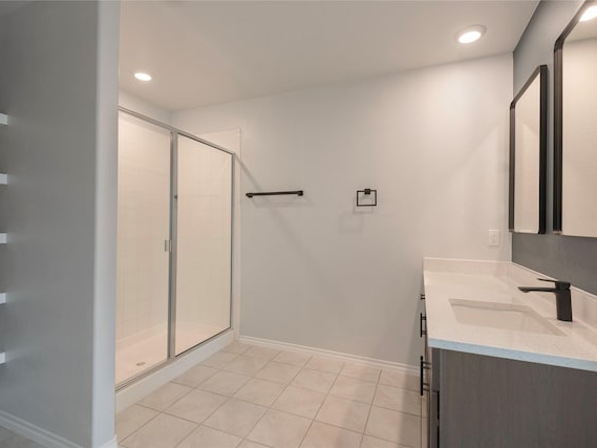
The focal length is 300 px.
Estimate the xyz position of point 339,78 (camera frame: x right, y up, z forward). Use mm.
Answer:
(342, 1224, 2523)

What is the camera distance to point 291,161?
276 cm

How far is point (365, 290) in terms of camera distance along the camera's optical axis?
2505 mm

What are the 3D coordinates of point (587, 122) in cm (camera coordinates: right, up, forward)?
(111, 39, 117)

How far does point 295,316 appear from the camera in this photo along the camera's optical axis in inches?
108

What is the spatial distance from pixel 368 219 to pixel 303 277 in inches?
30.5

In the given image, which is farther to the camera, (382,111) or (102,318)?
(382,111)

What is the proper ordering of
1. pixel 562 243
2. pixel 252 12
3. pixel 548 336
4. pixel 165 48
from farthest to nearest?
pixel 165 48 → pixel 252 12 → pixel 562 243 → pixel 548 336

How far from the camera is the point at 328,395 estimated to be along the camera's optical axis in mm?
2068

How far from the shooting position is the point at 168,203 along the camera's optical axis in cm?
249

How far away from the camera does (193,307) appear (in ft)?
9.36

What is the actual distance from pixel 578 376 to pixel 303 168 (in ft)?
7.24

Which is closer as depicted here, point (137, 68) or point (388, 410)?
point (388, 410)

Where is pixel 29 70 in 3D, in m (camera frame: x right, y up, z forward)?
(-1.46, 0.83, 1.62)

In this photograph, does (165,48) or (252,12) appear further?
(165,48)

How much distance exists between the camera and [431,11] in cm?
171

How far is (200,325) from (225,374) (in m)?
0.69

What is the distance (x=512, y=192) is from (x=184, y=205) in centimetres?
252

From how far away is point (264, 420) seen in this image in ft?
5.88

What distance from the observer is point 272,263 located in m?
2.83

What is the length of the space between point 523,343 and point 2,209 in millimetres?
2565

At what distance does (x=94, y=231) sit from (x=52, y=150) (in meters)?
0.52

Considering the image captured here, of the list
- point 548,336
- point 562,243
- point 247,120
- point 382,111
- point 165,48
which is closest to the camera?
point 548,336
